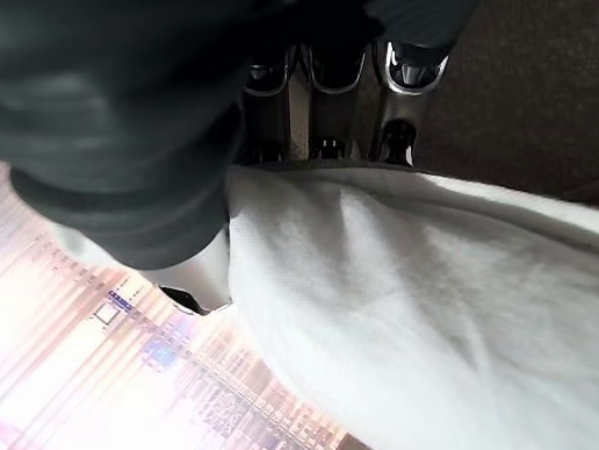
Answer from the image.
Which is more close to camera, the spot at pixel column 564, row 375 or the spot at pixel column 401, row 66? The spot at pixel column 564, row 375.
Which sits in front relative to the camera, the spot at pixel column 7, row 275 or the spot at pixel column 170, row 163? The spot at pixel column 170, row 163.
Depth reading at the spot at pixel column 65, row 204? A rough figure will do. 6 centimeters.
Where along the depth axis is the spot at pixel column 302, row 427, counting from the camera? A rough figure will do. 88 centimeters.
Depth to the spot at pixel column 197, row 357, please. A rough figure will do. 86 centimeters.
What is the Euclidean distance between the spot at pixel column 65, row 204 and the spot at pixel column 170, row 163? A rough figure will do. 2 centimeters.
